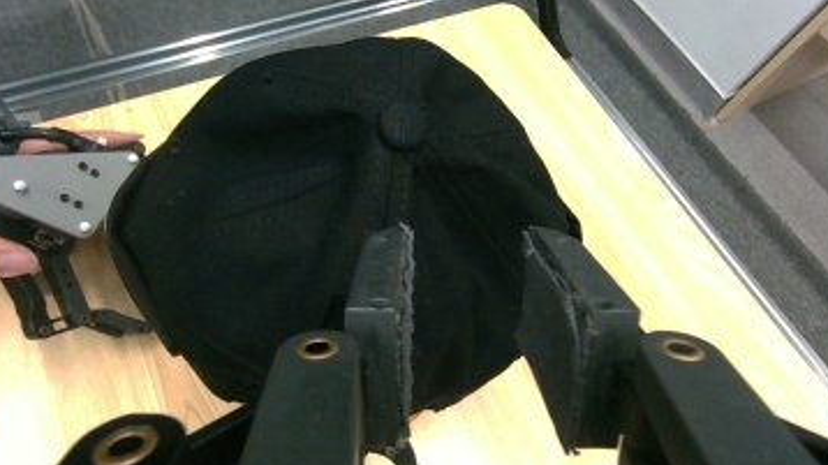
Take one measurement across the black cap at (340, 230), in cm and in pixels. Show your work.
Real size ≈ 16.4 cm
Endpoints: (205, 95), (488, 378)
Size in the image = sqrt((488 - 205)^2 + (378 - 95)^2) = 400 px
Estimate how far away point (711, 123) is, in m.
1.40
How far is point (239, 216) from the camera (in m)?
0.18
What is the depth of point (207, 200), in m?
0.19
